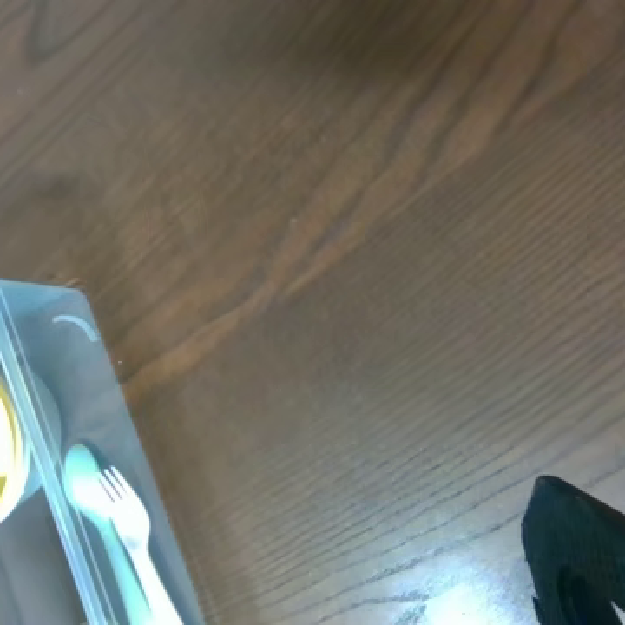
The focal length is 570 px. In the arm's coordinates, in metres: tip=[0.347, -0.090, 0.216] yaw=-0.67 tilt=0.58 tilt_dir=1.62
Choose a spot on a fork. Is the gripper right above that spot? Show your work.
Fork: pixel (127, 509)
Where the gripper would land: (418, 375)
Gap right in the picture ≈ -0.185 m
Gap up in the picture ≈ -0.098 m
Picture right, in the arm's axes = (cos(yaw), sin(yaw)) = (cos(-0.67), sin(-0.67)) = (0.784, -0.621)
Picture up, in the arm's axes = (-sin(yaw), cos(yaw)) = (0.621, 0.784)
Move = gap right × picture right + gap up × picture up = -0.185 × (0.784, -0.621) + (-0.098) × (0.621, 0.784) = (-0.206, 0.038) m
Target = tip + move = (0.347, -0.090) + (-0.206, 0.038) = (0.141, -0.052) m
Length of the move = √((-0.206)² + 0.038²) = 0.209 m
Lined up (within 0.02 m)? 0.209 ≥ 0.02, so no
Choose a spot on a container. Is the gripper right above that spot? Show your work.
Container: pixel (47, 580)
Where the gripper would land: (418, 375)
Gap right in the picture ≈ -0.258 m
Gap up in the picture ≈ -0.162 m
Picture right, in the arm's axes = (cos(yaw), sin(yaw)) = (cos(-0.67), sin(-0.67)) = (0.784, -0.621)
Picture up, in the arm's axes = (-sin(yaw), cos(yaw)) = (0.621, 0.784)
Move = gap right × picture right + gap up × picture up = -0.258 × (0.784, -0.621) + (-0.162) × (0.621, 0.784) = (-0.303, 0.033) m
Target = tip + move = (0.347, -0.090) + (-0.303, 0.033) = (0.044, -0.057) m
Length of the move = √((-0.303)² + 0.033²) = 0.305 m
Lined up (within 0.02 m)? 0.305 ≥ 0.02, so no
